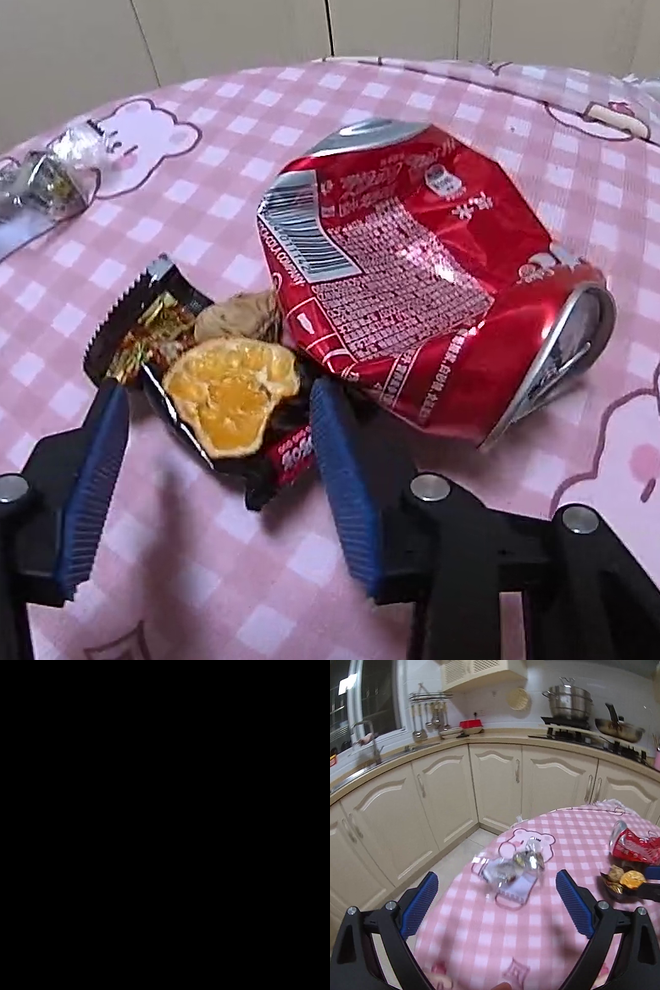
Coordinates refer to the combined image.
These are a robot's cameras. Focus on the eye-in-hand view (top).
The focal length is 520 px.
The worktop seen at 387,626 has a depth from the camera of 12.3 cm.
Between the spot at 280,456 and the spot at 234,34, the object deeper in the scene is the spot at 234,34.
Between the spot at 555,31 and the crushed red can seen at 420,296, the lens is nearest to the crushed red can seen at 420,296.
